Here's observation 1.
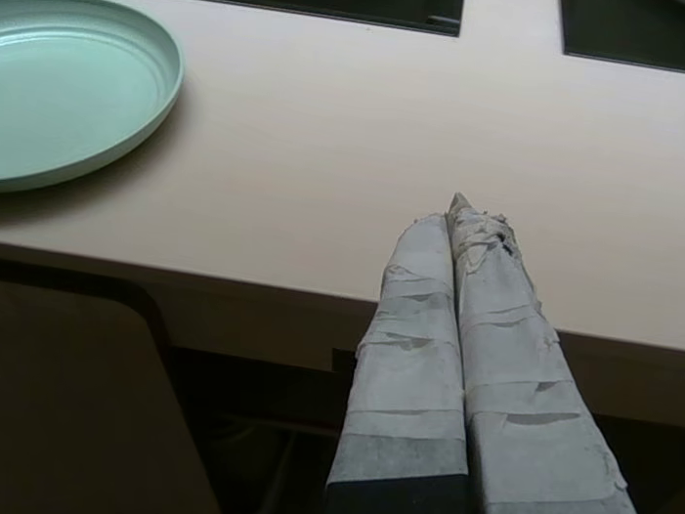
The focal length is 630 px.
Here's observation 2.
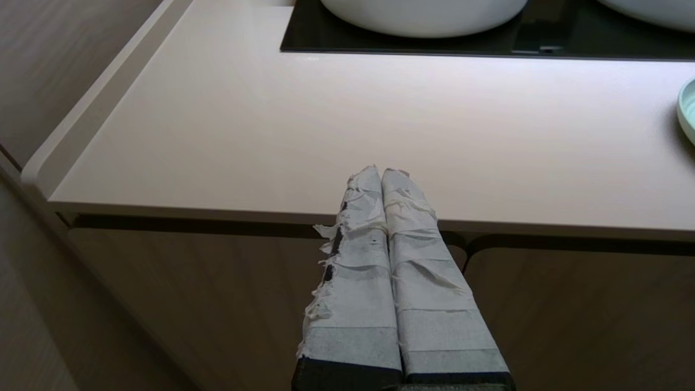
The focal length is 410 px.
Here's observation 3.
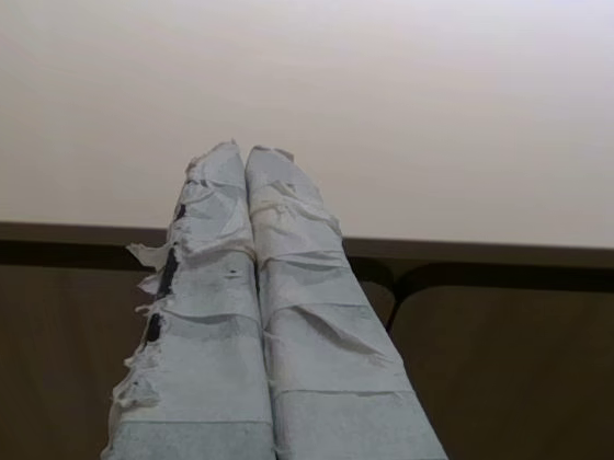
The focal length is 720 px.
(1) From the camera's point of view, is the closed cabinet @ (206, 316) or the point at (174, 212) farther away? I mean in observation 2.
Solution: closed cabinet @ (206, 316)
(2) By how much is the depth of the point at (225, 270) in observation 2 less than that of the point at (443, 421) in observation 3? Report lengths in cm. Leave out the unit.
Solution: 9.2
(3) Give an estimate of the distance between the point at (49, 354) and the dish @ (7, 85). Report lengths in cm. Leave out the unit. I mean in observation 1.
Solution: 17.4
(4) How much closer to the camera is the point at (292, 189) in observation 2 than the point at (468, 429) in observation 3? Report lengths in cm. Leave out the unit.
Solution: 15.2
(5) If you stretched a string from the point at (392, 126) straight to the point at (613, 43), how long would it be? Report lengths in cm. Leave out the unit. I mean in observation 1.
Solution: 21.3
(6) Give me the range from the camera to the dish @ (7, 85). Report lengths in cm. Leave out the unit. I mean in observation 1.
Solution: 42.2
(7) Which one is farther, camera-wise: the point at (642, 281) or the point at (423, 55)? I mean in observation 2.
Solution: point at (423, 55)
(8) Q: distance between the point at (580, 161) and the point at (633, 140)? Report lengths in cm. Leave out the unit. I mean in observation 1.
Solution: 4.8
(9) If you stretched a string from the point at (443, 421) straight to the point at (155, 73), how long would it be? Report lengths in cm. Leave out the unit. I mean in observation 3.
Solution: 30.3
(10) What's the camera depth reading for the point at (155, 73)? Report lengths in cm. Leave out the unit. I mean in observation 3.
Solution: 41.1
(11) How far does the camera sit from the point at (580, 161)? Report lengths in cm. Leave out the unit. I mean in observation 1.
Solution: 39.6
